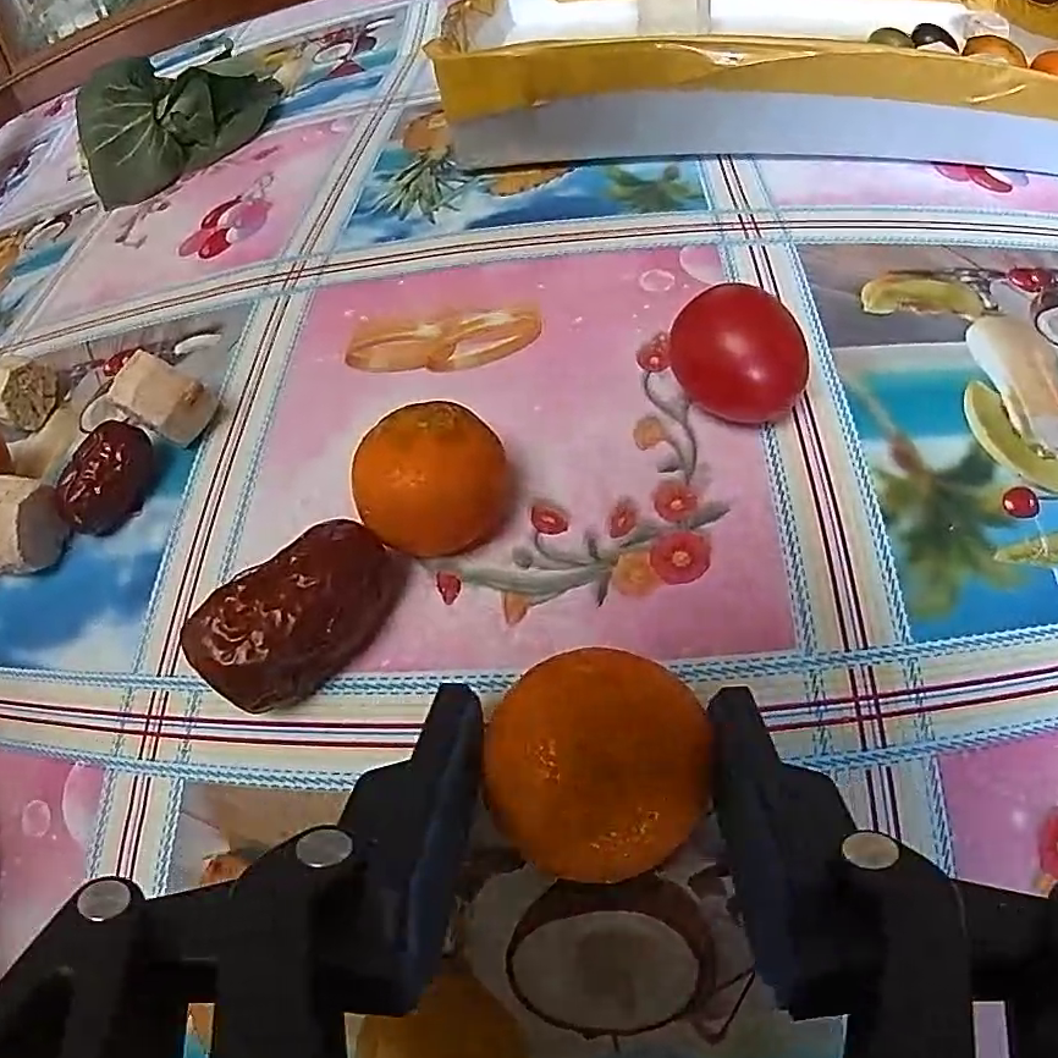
- A rope from the camera is just long enough to reach the orange at pixel (601, 744). Would it reach the red tomato at pixel (737, 341) too?
= no
- Suppose you trimmed away the right half of the picture. Would most of the red tomato at pixel (737, 341) remain?
= no
